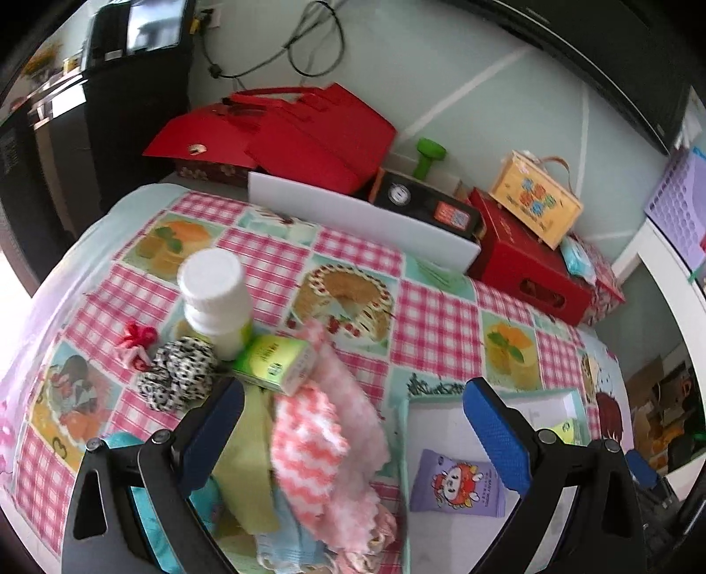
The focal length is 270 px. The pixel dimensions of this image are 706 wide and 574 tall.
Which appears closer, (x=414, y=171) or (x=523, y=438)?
(x=523, y=438)

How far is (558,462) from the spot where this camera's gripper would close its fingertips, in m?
0.100

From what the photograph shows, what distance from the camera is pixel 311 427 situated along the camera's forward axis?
0.568 feet

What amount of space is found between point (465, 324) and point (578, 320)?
1.401ft

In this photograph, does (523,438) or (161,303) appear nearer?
(523,438)

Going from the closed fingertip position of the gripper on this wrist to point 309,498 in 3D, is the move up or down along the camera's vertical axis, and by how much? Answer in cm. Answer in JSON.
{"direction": "down", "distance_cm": 9.8}

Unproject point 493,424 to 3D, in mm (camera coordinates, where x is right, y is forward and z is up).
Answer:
(50, 78, -42)

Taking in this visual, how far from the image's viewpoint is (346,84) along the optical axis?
488 millimetres

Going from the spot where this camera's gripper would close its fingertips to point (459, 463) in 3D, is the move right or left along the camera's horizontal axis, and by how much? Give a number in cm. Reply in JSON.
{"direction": "right", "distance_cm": 10.2}

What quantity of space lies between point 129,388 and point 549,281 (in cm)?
69.6

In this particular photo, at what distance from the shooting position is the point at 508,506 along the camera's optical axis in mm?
192

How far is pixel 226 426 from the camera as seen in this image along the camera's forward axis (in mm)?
84

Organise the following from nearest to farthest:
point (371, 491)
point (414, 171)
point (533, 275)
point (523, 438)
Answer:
point (523, 438), point (371, 491), point (533, 275), point (414, 171)

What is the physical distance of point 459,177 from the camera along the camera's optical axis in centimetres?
60.5

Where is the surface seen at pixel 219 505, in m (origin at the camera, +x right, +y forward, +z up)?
(-0.091, 0.131, -0.139)

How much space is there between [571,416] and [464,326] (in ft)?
0.745

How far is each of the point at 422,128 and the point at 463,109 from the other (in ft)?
0.382

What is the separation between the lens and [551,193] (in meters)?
0.429

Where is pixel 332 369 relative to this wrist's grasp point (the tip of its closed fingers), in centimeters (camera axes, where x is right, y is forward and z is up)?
(-1.7, 10.7, -2.4)

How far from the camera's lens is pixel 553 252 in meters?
0.502

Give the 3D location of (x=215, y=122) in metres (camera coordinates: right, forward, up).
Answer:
(-0.292, 0.431, 0.388)

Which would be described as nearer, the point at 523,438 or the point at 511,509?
the point at 523,438

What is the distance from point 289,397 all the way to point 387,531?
0.133 meters

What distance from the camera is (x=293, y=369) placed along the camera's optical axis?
203 mm

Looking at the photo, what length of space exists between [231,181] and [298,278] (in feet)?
1.299

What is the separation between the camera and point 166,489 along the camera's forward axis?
0.042 metres

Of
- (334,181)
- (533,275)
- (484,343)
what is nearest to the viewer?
(484,343)
